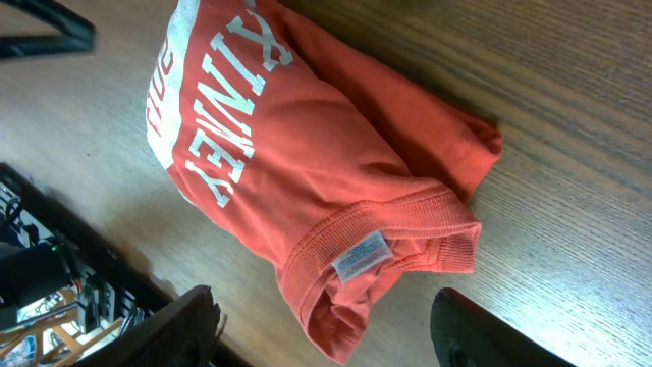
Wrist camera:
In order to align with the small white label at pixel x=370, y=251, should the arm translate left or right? right
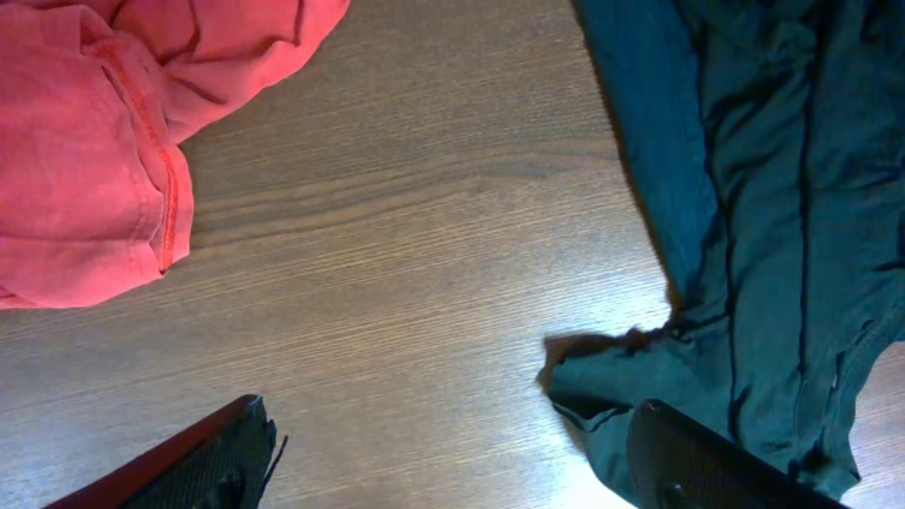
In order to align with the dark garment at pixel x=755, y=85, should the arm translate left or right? right
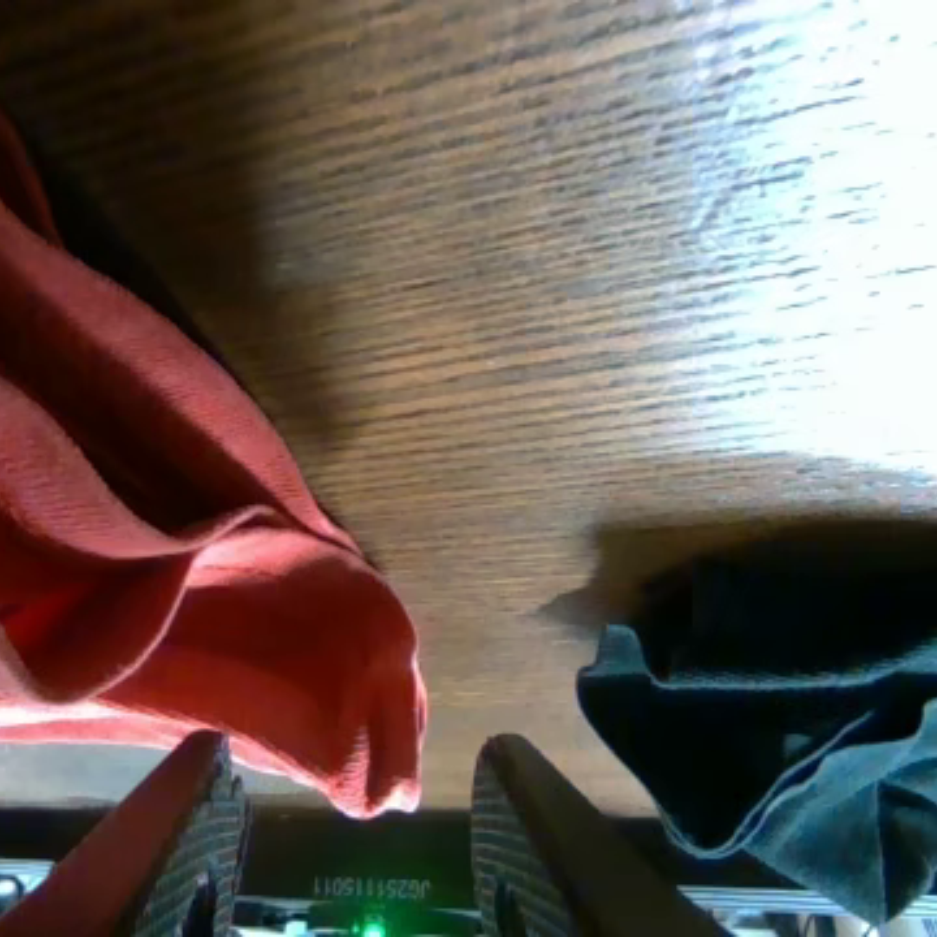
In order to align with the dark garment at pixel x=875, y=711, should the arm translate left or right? right
